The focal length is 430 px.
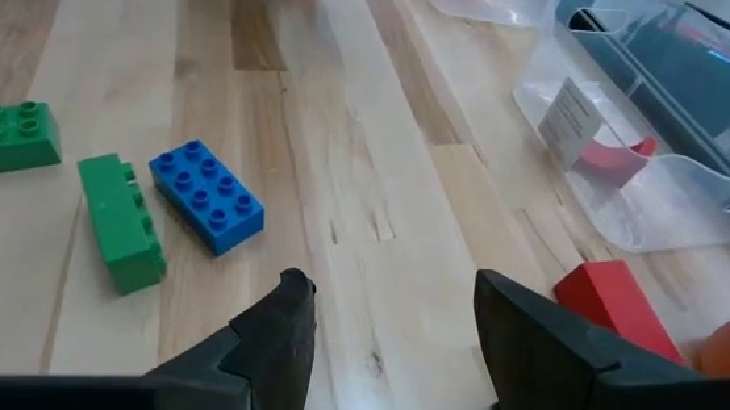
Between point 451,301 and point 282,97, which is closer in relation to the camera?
point 451,301

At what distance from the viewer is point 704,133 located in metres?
0.356

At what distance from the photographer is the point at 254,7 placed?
0.386m

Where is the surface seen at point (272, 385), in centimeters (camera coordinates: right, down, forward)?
(-1.6, 3.1, 7.2)

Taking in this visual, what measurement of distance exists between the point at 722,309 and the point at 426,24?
33.4 cm

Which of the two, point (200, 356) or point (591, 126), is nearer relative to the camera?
point (200, 356)

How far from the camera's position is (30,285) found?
0.644 feet

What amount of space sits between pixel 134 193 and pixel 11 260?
0.068 meters

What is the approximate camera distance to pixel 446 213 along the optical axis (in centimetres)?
27.8

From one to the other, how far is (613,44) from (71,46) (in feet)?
1.557

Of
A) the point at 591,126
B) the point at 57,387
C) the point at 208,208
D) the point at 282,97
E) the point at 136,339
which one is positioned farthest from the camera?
the point at 282,97

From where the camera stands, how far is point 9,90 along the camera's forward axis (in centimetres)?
26.8

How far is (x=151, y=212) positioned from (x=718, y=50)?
1.409 feet

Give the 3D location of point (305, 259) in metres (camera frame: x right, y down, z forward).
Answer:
(-0.033, 0.031, 0.236)

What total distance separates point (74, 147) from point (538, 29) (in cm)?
44.8

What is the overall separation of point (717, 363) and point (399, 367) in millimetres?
171

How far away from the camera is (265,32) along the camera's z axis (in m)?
0.365

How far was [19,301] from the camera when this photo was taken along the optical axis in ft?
0.625

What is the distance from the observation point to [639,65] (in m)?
0.404

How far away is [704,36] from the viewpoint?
353 millimetres

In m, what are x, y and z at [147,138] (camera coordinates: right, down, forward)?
(-0.138, -0.042, 0.267)

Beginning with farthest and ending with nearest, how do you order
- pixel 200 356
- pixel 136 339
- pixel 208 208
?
1. pixel 208 208
2. pixel 136 339
3. pixel 200 356
